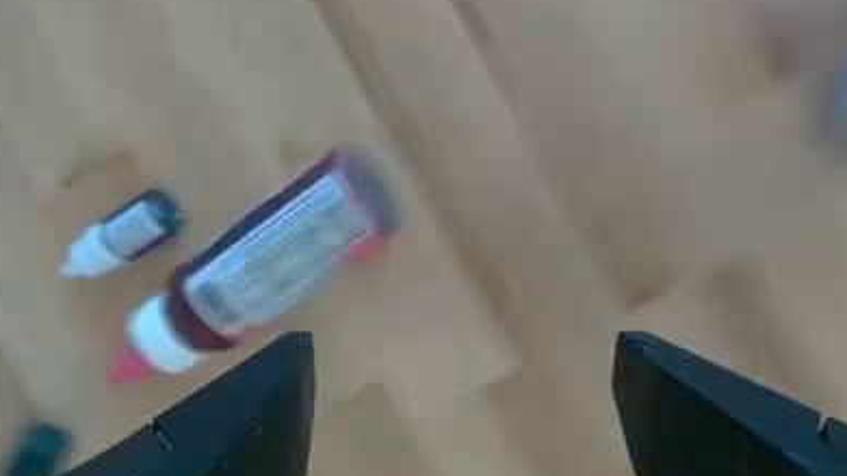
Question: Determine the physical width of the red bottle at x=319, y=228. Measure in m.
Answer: 0.033m

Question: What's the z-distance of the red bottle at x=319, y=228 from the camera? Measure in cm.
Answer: 22.4cm

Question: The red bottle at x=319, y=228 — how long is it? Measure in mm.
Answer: 132mm

